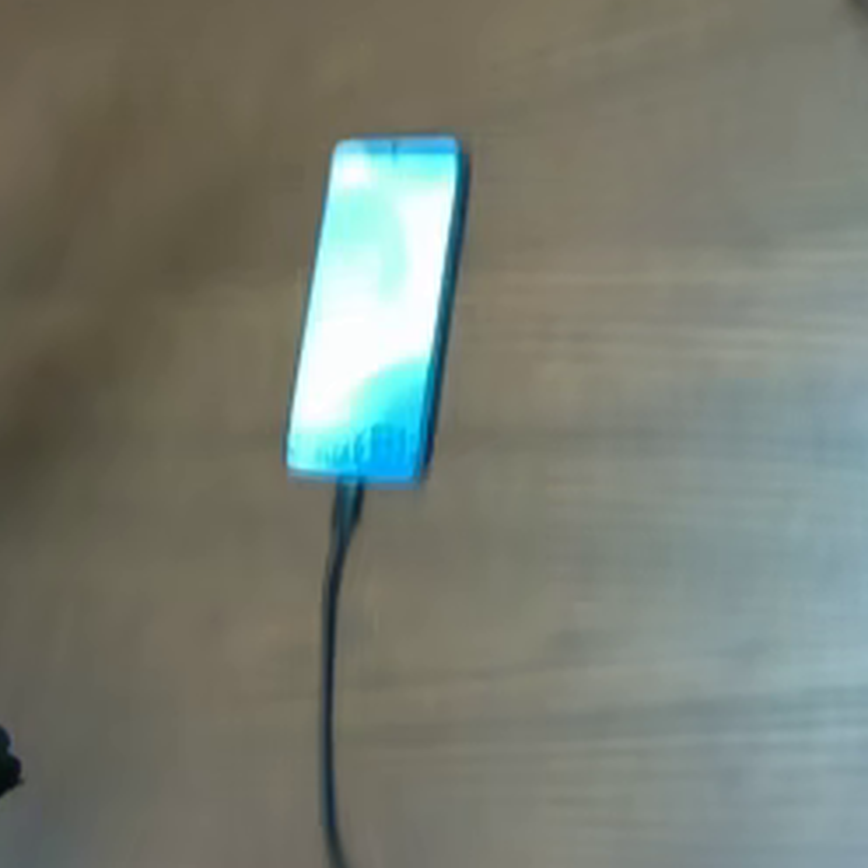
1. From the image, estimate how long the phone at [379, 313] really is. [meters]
0.163 meters, roughly.
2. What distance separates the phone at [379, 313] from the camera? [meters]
Approximately 0.538 meters.
